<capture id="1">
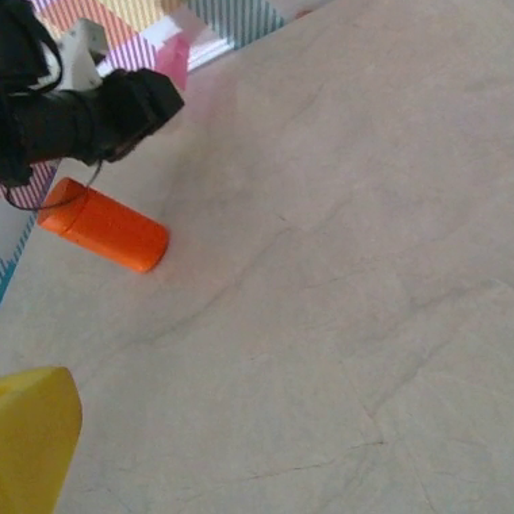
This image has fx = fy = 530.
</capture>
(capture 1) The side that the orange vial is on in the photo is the left.
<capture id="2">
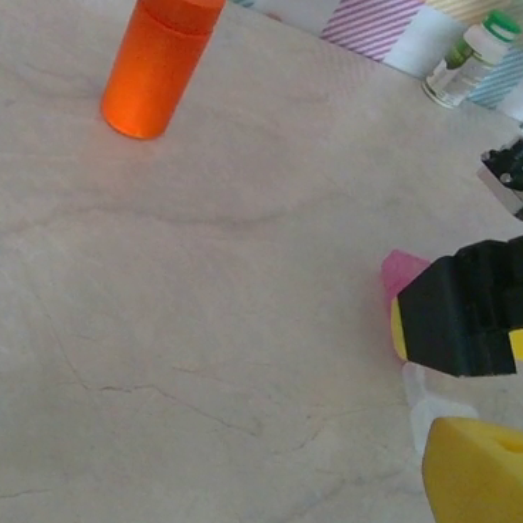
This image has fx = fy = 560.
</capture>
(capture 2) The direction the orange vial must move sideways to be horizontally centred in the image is right.
